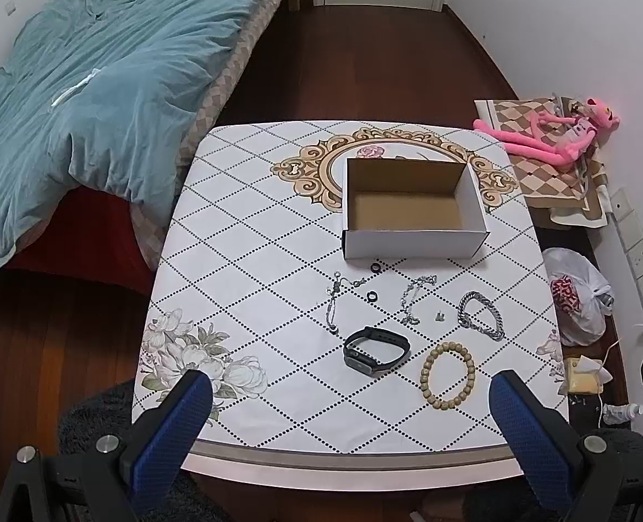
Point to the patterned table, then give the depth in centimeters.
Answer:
(258, 286), 43.3 centimeters

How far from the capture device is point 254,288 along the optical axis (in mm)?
431

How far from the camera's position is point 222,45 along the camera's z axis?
65.8cm

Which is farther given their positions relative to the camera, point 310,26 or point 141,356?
point 310,26

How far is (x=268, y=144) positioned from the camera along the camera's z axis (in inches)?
21.97

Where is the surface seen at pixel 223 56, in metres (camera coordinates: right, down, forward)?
(-0.237, -0.476, 0.659)

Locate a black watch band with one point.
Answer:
[377, 349]

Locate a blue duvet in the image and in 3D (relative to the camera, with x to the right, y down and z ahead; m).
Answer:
(88, 99), at (-0.391, -0.269, 0.412)

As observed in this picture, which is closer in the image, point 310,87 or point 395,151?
point 395,151

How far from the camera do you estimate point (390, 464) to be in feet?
1.052

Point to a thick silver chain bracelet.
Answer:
(481, 316)

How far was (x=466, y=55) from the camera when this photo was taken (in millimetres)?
1546

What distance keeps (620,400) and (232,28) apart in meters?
1.468

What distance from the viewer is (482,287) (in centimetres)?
41.6

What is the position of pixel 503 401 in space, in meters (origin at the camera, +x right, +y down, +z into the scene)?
(0.060, 0.047, 0.093)

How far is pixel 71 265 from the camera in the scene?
0.667m

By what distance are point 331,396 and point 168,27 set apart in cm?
86.6

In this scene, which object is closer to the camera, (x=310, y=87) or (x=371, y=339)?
(x=371, y=339)

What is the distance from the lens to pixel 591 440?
0.188ft

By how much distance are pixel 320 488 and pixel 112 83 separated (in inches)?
26.33

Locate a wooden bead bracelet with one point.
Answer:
(448, 376)

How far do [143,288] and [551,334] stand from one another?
0.778m
